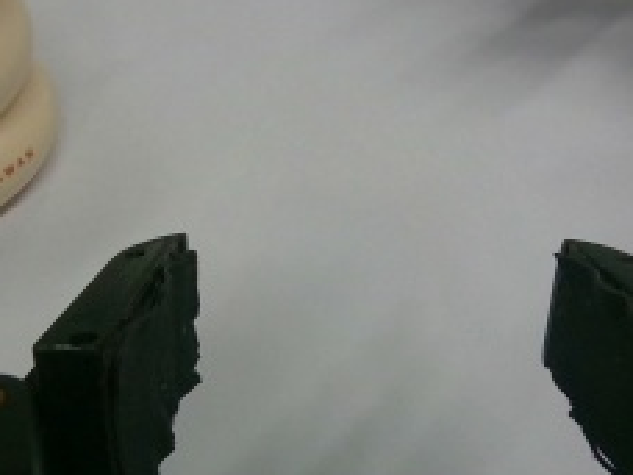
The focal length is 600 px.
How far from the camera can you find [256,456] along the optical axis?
17.7cm

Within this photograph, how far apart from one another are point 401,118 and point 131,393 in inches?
8.73

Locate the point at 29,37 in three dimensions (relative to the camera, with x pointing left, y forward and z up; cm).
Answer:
(9.8, 20.7, 6.8)

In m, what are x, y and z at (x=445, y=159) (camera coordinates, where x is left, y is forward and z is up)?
(-0.056, 0.262, 0.033)

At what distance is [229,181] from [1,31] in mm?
92

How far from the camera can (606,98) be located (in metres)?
0.30

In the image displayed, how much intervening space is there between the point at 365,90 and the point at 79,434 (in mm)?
238

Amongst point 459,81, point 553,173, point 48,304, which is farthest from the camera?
point 459,81

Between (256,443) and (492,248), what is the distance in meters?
0.12

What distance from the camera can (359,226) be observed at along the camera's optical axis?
23.5 cm

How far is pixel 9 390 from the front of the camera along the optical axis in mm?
70

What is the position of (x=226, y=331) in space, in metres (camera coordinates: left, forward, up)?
(0.030, 0.201, -0.032)

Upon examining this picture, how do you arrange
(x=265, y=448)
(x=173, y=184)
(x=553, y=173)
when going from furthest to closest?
(x=553, y=173), (x=173, y=184), (x=265, y=448)

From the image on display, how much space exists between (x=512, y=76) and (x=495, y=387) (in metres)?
0.17

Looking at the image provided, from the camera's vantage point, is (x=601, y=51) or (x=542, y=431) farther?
(x=601, y=51)

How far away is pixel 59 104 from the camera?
25.8cm

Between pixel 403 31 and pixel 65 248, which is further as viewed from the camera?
pixel 403 31

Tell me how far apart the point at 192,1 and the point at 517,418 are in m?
0.25

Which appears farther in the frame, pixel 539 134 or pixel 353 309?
pixel 539 134

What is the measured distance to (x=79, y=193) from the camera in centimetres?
23.1

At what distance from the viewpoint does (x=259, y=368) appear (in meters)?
0.20

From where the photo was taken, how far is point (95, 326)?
7.3 cm

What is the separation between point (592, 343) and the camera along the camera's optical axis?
0.286 ft
